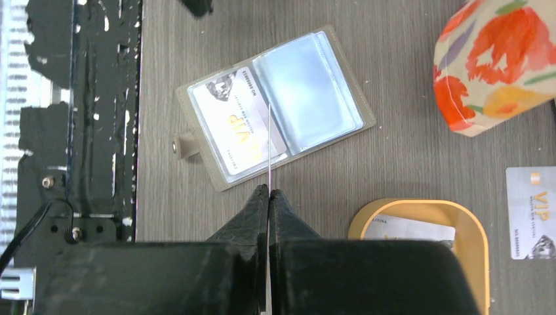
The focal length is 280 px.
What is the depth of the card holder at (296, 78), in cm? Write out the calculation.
True size ≈ 9.9 cm
Edges: (246, 60), (289, 161)
Size in the image = sqrt((289 - 246)^2 + (161 - 60)^2) = 110 px
Distance from the camera = focal length * true size / size in the image = 280 * 9.9 / 110 = 25.2 cm
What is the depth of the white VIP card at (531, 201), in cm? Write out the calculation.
True size ≈ 8.5 cm
Edges: (531, 167), (531, 258)
Size in the image = 258 - 167 = 91 px
Distance from the camera = focal length * true size / size in the image = 280 * 8.5 / 91 = 26.2 cm
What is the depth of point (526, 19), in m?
0.125
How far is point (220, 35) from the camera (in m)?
0.267
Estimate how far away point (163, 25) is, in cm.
26.8
